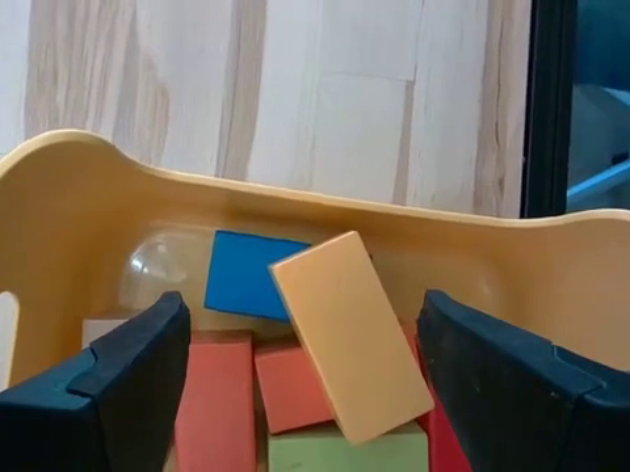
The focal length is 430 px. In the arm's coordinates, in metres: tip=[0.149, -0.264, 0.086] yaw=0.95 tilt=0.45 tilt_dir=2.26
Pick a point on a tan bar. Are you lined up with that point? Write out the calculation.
Tan bar: pixel (349, 333)
Where the gripper would land: (282, 306)
Offset right in the image ≈ 0.023 m
Offset up in the image ≈ -0.010 m
Image right, in the arm's axes = (cos(yaw), sin(yaw)) = (cos(0.95), sin(0.95)) = (0.582, 0.813)
Image up, in the arm's axes = (-sin(yaw), cos(yaw)) = (-0.813, 0.582)
Move = offset right · image right + offset up · image up = 0.023 · (0.582, 0.813) + (-0.010) · (-0.813, 0.582) = (0.022, 0.013) m
Target = tip + move = (0.149, -0.264) + (0.022, 0.013) = (0.171, -0.251) m
Length of the move = √(0.022² + 0.013²) = 0.026 m
Lined up (within 0.02 m)? 0.026 ≥ 0.02, so no
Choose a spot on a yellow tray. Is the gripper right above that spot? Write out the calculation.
Yellow tray: pixel (37, 197)
Where the gripper would land: (282, 306)
Offset right in the image ≈ -0.075 m
Offset up in the image ≈ 0.034 m
Image right, in the arm's axes = (cos(yaw), sin(yaw)) = (cos(0.95), sin(0.95)) = (0.582, 0.813)
Image up, in the arm's axes = (-sin(yaw), cos(yaw)) = (-0.813, 0.582)
Move = offset right · image right + offset up · image up = -0.075 · (0.582, 0.813) + 0.034 · (-0.813, 0.582) = (-0.071, -0.041) m
Target = tip + move = (0.149, -0.264) + (-0.071, -0.041) = (0.078, -0.305) m
Length of the move = √((-0.071)² + (-0.041)²) = 0.082 m
Lined up (within 0.02 m)? 0.082 ≥ 0.02, so no
